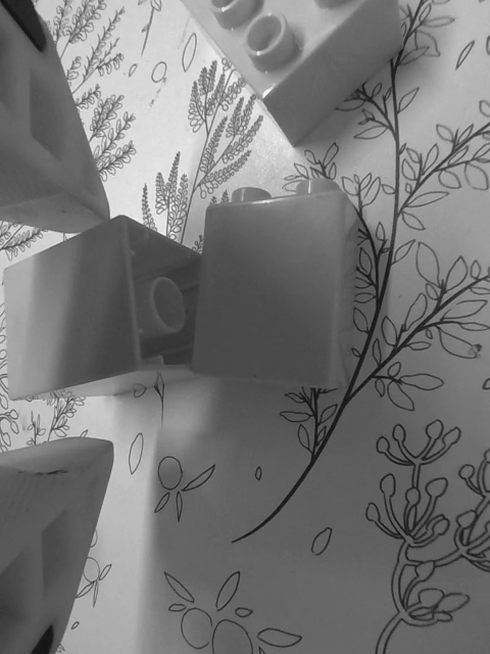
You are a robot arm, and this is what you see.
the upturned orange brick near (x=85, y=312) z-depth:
3.2 inches
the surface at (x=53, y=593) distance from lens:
2.5 inches
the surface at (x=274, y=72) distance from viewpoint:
3.2 inches
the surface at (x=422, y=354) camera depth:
3.2 inches
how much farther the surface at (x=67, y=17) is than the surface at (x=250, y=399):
1.9 inches
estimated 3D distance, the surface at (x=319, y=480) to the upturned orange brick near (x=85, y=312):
2.4 inches
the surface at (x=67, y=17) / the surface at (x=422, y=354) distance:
6.6 inches
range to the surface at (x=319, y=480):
3.4 inches
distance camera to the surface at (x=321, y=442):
3.5 inches
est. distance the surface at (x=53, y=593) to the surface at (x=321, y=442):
2.2 inches
